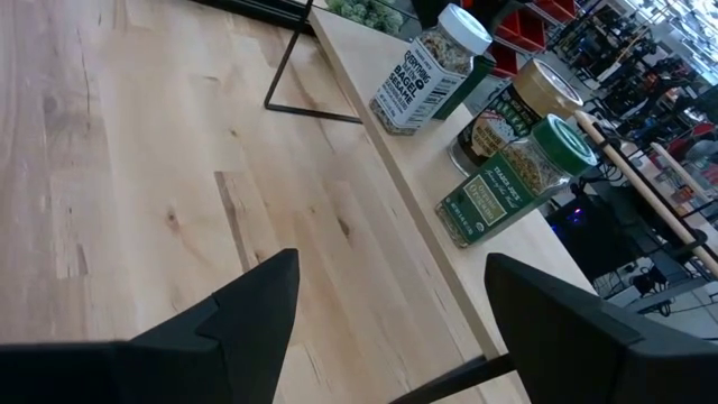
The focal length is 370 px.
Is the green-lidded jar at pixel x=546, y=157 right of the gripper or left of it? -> right
